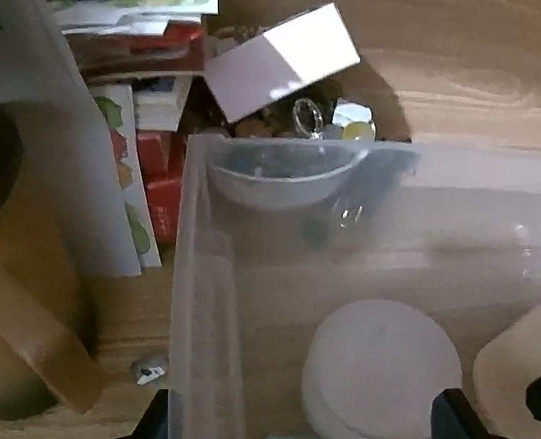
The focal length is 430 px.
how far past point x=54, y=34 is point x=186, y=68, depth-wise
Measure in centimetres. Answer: It's 5.1 cm deeper.
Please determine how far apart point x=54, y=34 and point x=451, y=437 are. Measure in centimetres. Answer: Close to 15.7 cm.
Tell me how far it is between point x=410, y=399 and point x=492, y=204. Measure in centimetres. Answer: Around 12.9 cm, point to point.
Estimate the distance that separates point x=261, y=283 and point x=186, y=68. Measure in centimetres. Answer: Straight line: 11.6 cm.
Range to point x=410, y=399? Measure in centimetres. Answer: 14.4 cm or so.
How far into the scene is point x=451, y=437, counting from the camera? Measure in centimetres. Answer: Close to 8.9 cm.
